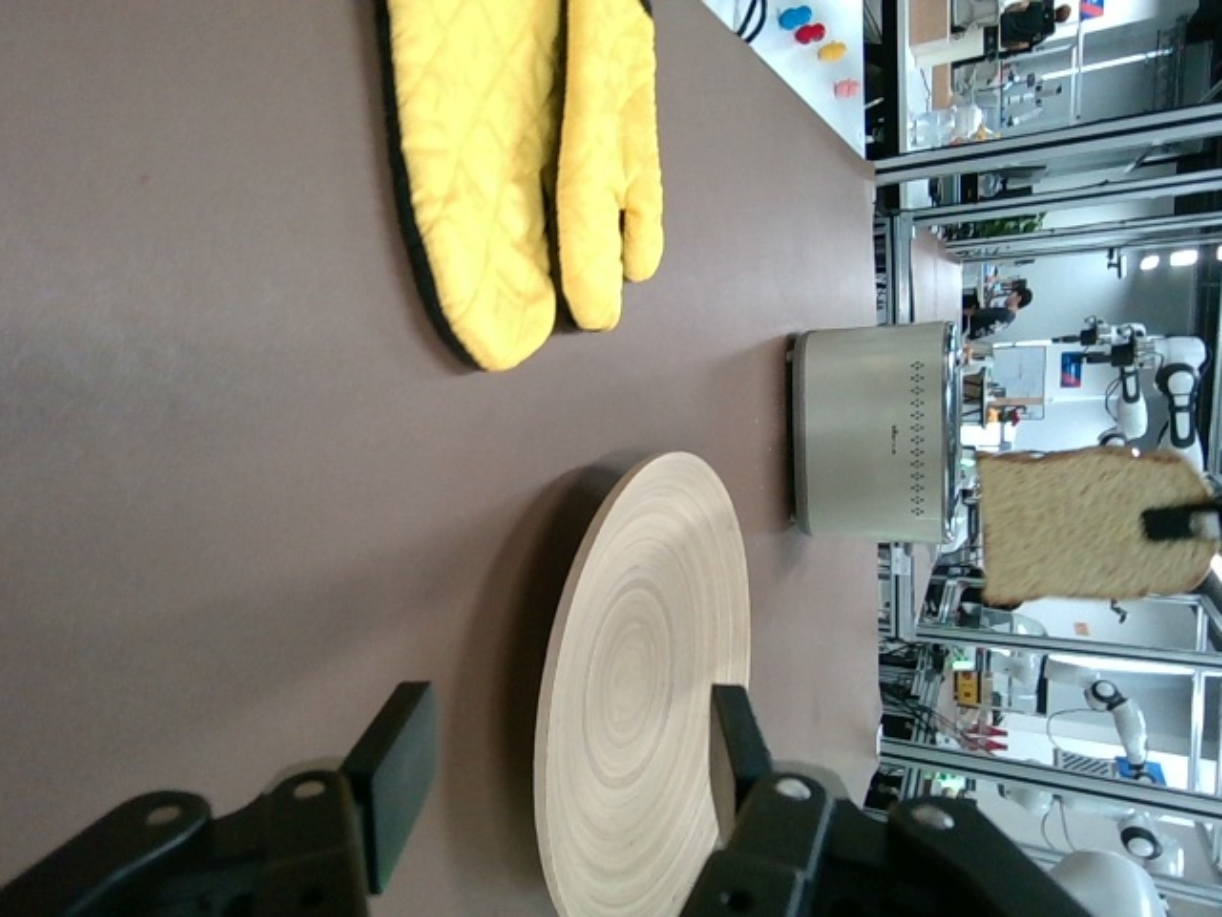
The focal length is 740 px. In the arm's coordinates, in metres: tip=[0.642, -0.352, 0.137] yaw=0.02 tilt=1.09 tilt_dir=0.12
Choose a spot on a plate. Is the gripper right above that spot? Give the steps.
Plate: pixel (642, 696)
Spot straight below the gripper: (187, 673)
Offset right in the image ~ 0.301 m
Offset up in the image ~ -0.090 m
Image right, in the arm's axes = (cos(yaw), sin(yaw)) = (cos(0.02), sin(0.02)) = (1.000, 0.020)
Image up, in the arm's axes = (-sin(yaw), cos(yaw)) = (-0.020, 1.000)
Move = offset right * image right + offset up * image up = 0.301 * (1.000, 0.020) + (-0.090) * (-0.020, 1.000) = (0.303, -0.084) m
New position = tip + move = (0.642, -0.352) + (0.303, -0.084) = (0.945, -0.436) m
Length of the move = sqrt(0.303**2 + (-0.084)**2) = 0.314 m
Lined up (within 0.02 m)? 0.314 >= 0.02, so no
